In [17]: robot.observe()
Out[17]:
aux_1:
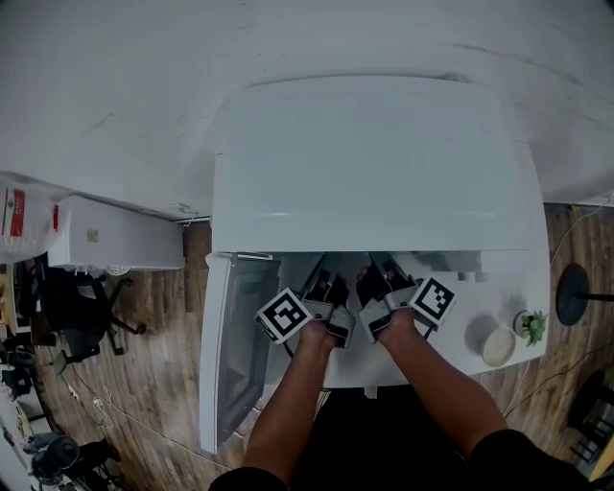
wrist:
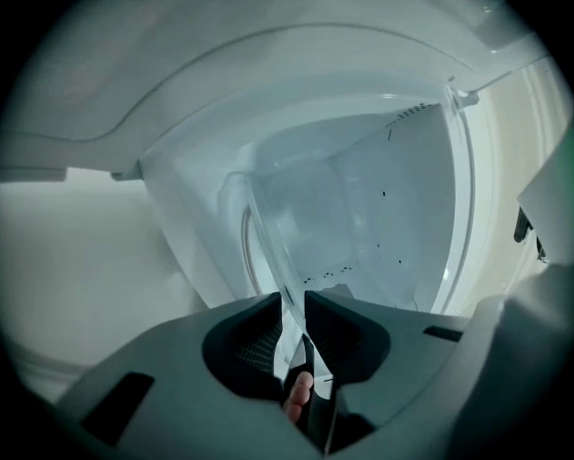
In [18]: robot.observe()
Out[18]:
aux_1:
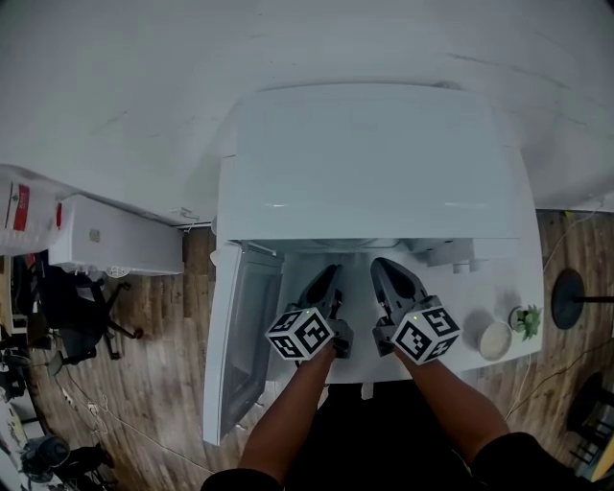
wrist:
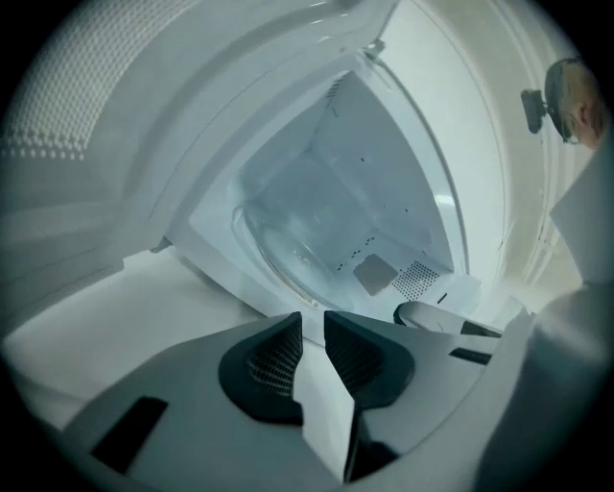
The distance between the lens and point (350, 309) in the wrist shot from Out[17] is 63 millimetres.
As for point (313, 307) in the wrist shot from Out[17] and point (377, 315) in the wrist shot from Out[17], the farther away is point (313, 307) in the wrist shot from Out[17].
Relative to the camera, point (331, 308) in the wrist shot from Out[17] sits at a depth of 70 millimetres.
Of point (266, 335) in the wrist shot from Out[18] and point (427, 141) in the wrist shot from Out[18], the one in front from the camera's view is point (266, 335) in the wrist shot from Out[18].
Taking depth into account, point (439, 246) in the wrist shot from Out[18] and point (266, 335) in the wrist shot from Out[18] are 237 millimetres apart.
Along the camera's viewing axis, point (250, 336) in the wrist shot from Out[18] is 63 millimetres out.
